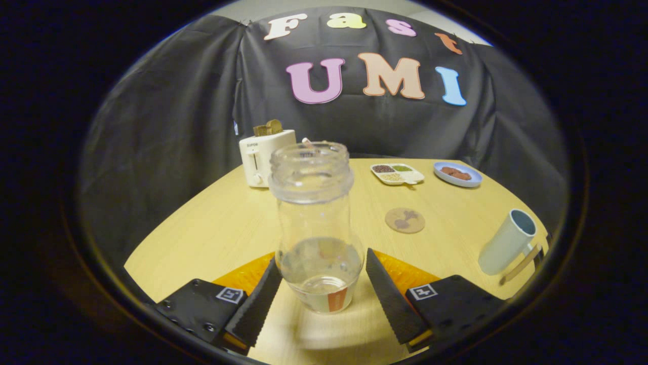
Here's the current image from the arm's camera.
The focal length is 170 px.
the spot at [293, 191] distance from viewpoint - 0.07m
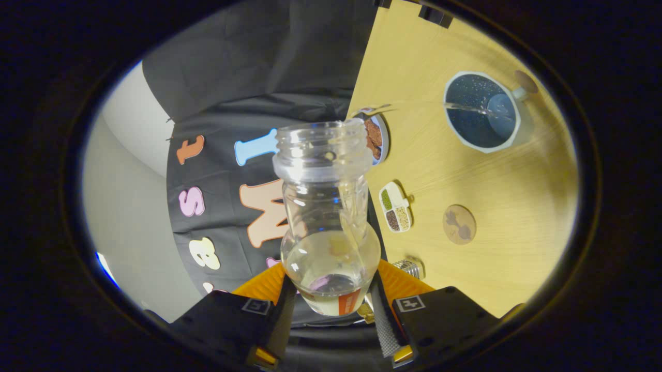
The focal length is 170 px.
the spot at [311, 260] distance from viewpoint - 0.09m
